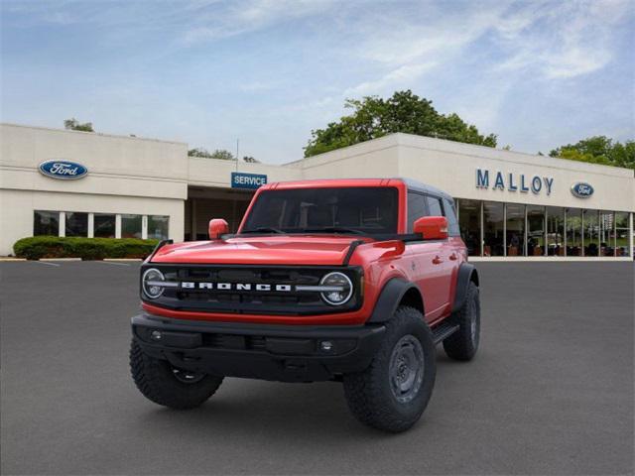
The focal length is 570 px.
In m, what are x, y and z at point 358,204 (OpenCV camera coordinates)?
(0.37, -0.29, 5.05)

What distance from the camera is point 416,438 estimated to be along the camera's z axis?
3807 millimetres

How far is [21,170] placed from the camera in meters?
30.6

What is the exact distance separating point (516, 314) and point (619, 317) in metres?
1.69

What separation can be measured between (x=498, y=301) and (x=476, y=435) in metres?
8.60

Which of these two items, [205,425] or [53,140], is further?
[53,140]

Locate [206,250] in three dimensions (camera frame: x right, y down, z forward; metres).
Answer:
(-0.78, 0.09, 4.00)

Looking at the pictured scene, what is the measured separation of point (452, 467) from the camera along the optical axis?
334 centimetres

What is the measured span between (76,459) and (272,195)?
2.85 m

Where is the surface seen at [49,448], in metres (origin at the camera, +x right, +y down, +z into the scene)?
(-1.70, 1.33, 3.61)

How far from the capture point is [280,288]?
361 cm

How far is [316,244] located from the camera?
4008 millimetres

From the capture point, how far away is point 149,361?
13.8 feet

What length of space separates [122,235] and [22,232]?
5.22 metres

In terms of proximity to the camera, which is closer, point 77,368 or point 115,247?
point 77,368

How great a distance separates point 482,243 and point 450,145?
7.34 meters

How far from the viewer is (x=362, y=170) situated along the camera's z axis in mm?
35562

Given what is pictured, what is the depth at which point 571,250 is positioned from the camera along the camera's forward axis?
44.4 meters

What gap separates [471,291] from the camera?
20.9 ft

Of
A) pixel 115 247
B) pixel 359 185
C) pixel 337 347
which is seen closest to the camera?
pixel 337 347

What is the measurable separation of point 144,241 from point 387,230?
28.9 metres

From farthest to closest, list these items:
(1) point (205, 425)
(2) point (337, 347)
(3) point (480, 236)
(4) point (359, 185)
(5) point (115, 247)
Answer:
(3) point (480, 236)
(5) point (115, 247)
(4) point (359, 185)
(1) point (205, 425)
(2) point (337, 347)

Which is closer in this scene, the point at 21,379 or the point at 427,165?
the point at 21,379
